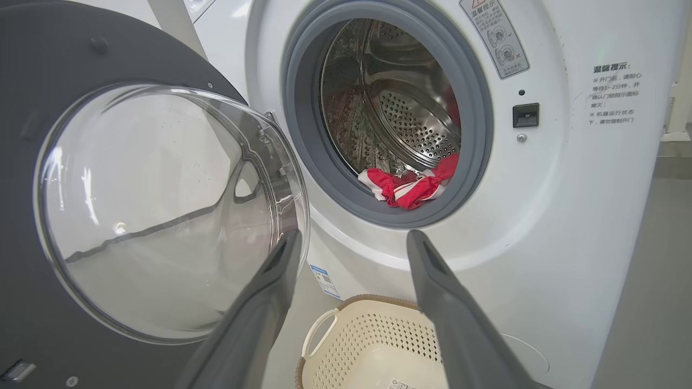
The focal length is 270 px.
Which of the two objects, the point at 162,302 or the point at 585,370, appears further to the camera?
the point at 585,370

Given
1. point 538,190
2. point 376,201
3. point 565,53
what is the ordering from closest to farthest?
1. point 565,53
2. point 538,190
3. point 376,201

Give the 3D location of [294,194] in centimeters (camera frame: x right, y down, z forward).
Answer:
(-6.6, 0.0, 34.5)

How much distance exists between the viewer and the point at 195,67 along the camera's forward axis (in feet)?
0.90

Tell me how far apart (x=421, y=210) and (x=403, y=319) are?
221mm

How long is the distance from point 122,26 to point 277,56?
0.19 metres

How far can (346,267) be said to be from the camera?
1.772 ft

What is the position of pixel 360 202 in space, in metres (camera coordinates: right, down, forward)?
(0.025, 0.014, 0.448)

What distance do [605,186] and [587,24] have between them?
0.13 meters

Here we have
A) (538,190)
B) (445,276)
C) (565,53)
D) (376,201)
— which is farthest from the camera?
(376,201)

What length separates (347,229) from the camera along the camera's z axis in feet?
1.61

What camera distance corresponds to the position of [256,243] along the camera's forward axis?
30.4 cm

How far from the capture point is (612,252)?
229 mm

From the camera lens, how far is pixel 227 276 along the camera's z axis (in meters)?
0.27

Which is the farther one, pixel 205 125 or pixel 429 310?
pixel 205 125

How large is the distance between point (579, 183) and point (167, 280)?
36.5 centimetres

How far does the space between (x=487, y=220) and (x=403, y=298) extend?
0.23 meters

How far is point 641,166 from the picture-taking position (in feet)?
0.62

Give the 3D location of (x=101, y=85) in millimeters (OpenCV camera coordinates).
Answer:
(-191, -85, 199)

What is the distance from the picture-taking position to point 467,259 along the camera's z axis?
14.23 inches

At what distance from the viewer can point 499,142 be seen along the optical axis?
0.877ft

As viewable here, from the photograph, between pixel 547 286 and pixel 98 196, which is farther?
pixel 547 286

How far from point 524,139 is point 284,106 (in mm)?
332
